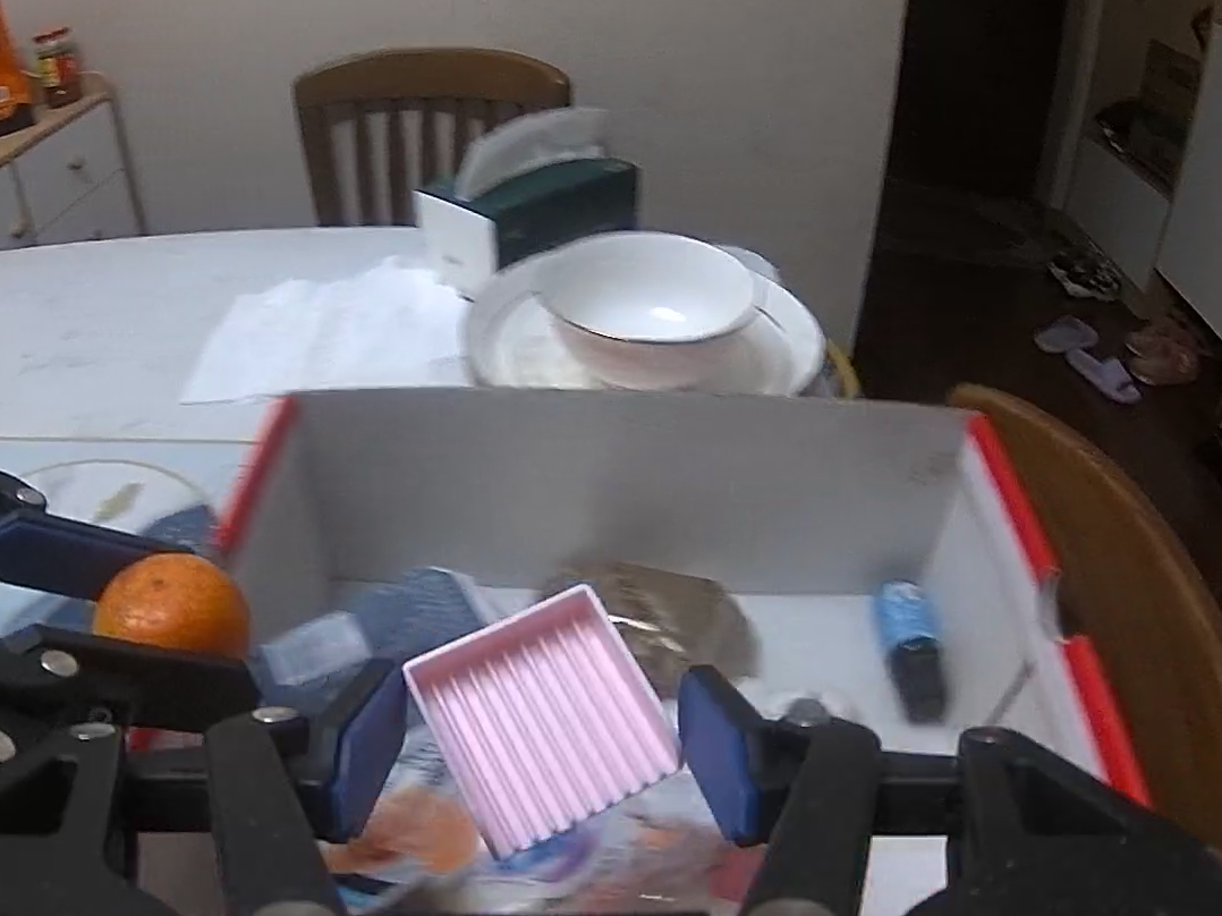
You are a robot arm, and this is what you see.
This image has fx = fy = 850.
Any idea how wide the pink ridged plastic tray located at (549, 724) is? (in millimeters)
40 millimeters
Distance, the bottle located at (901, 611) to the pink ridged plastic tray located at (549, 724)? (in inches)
9.5 inches
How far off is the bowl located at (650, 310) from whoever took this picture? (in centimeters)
45.9 centimeters
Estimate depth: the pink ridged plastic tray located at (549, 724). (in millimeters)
152 millimeters
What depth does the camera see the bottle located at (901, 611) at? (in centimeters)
33.8 centimeters
